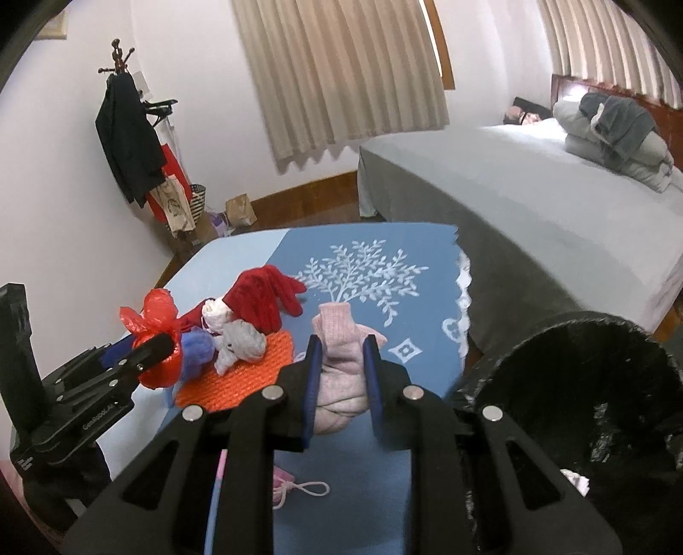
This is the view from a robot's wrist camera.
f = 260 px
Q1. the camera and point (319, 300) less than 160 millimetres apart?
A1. No

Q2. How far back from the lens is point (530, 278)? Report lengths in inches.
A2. 16.8 inches from the camera.

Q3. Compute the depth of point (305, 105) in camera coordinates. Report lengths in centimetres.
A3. Estimated at 165.5 centimetres.

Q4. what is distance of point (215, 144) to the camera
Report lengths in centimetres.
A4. Maybe 175.1 centimetres.

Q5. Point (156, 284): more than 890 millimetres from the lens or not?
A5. Yes

